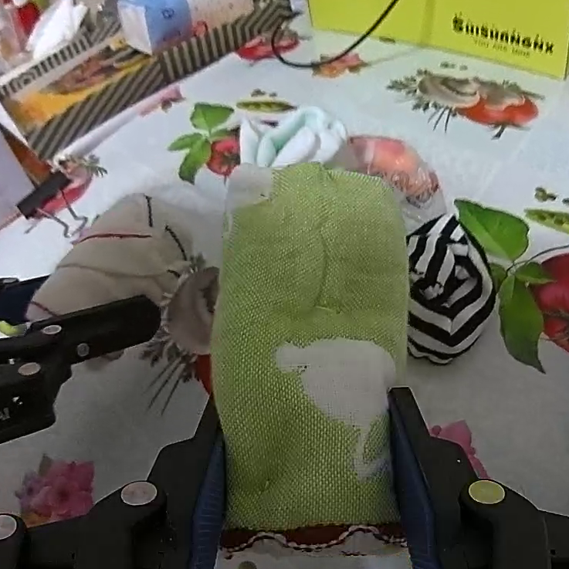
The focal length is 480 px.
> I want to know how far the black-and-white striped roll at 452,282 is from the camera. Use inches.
That's 7.8 in.
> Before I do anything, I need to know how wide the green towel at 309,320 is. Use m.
Just about 0.048 m.
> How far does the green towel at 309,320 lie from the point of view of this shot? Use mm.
Roughly 114 mm from the viewpoint.
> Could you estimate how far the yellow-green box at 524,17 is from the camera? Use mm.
The yellow-green box at 524,17 sits about 318 mm away.
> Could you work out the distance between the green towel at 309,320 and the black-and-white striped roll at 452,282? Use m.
That's roughly 0.104 m.
